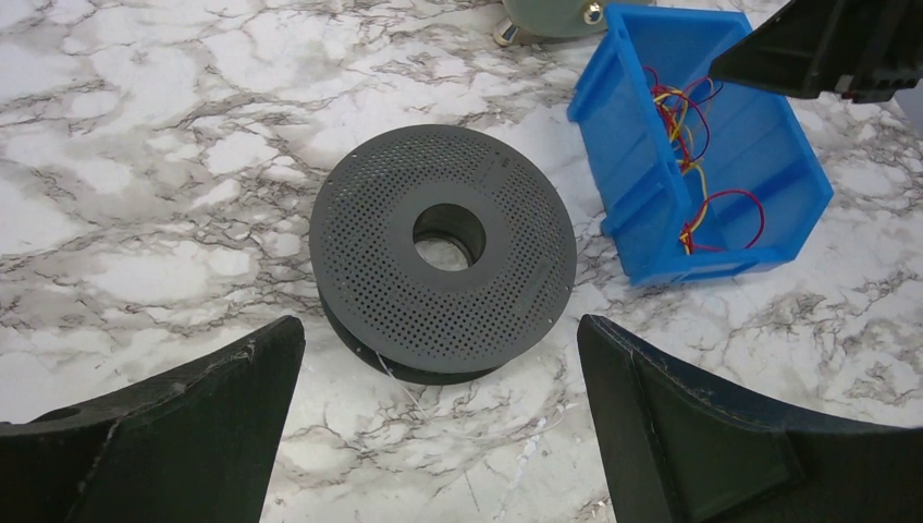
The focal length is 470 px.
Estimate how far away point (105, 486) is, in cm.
6.5
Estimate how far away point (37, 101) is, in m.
0.387
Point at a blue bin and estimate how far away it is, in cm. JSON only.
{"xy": [761, 160], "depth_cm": 43.3}
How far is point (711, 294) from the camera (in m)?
0.458
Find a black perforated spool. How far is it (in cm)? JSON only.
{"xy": [433, 180], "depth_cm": 36.2}
